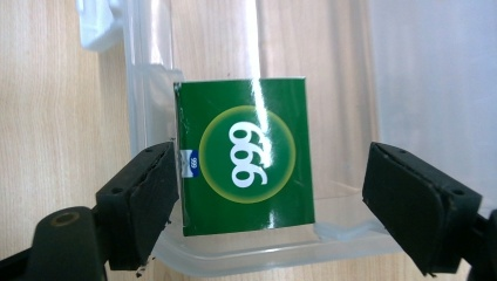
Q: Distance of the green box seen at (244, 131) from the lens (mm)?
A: 142 millimetres
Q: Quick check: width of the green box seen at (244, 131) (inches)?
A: 2.8 inches
